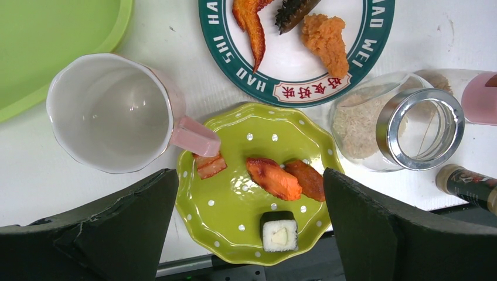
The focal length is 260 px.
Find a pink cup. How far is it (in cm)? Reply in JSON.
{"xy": [116, 108], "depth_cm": 24.6}
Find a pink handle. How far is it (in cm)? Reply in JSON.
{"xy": [194, 137], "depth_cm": 19.3}
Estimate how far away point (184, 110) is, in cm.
24.2
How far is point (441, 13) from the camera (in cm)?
29.0
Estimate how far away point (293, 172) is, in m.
0.29
